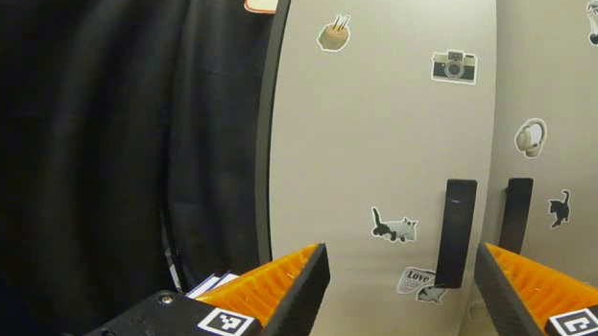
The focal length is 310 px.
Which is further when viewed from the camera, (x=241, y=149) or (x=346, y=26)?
(x=241, y=149)

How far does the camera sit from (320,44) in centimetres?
29.5

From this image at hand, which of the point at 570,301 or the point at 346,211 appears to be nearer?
the point at 570,301

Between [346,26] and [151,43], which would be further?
[151,43]

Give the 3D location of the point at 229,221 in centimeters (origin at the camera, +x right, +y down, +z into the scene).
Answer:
(-19.2, 16.3, 80.7)

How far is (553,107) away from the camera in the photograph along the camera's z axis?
24.7 centimetres

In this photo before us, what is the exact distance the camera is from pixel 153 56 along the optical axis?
0.636 m

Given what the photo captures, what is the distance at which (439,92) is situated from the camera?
0.832 feet

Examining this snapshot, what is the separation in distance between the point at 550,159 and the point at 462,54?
0.576ft

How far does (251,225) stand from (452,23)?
703 mm

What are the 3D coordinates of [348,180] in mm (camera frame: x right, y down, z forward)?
(49, 15, 301)

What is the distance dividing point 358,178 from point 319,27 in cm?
18.3

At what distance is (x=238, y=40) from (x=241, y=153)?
314mm

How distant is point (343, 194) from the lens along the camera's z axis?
30.5cm

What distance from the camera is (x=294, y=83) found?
31.2 centimetres

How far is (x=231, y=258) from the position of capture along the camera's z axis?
0.831m

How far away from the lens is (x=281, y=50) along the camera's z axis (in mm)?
314

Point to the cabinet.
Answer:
(454, 138)

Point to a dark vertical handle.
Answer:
[456, 232]
